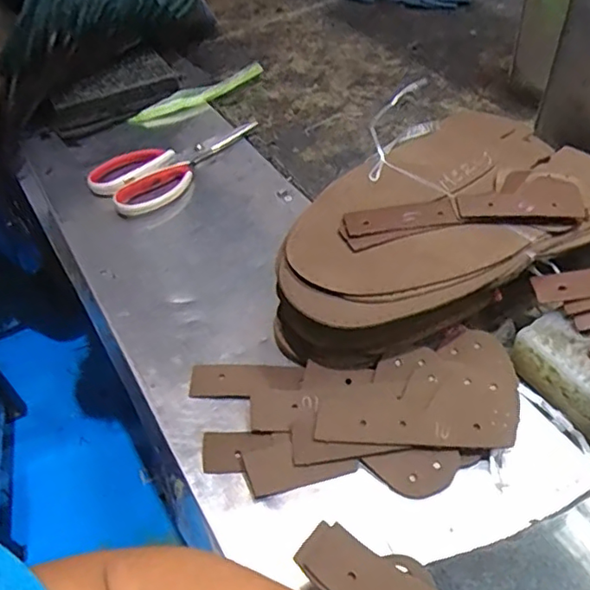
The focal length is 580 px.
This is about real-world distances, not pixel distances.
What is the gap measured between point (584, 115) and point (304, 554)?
1.597 feet

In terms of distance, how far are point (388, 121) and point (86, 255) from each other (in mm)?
397

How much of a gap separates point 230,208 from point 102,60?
0.311 m

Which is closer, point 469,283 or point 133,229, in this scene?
point 469,283

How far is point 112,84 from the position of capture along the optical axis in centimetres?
77.6

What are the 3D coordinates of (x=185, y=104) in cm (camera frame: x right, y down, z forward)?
(-14.6, -25.5, 77.7)

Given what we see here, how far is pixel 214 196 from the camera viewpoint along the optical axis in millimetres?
639

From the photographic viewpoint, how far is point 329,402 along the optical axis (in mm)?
439

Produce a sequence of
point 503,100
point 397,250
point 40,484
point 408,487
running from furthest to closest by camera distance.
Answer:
1. point 40,484
2. point 503,100
3. point 397,250
4. point 408,487

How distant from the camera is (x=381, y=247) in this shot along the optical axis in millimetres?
457

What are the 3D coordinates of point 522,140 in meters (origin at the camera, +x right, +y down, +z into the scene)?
(0.224, -0.152, 0.572)

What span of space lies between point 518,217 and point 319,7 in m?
0.678

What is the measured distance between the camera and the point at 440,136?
0.567 meters

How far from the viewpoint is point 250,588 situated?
25.7cm

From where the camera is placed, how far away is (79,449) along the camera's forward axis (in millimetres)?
1377

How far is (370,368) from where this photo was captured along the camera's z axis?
0.451 meters

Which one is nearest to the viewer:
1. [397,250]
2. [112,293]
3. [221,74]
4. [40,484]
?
[397,250]

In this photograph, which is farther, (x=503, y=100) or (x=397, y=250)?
(x=503, y=100)

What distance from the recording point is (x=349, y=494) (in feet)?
1.320

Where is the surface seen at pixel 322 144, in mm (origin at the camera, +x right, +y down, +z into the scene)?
(33, -183, 707)

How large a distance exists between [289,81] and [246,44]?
163 mm

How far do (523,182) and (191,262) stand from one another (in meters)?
0.313

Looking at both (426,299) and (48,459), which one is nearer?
(426,299)
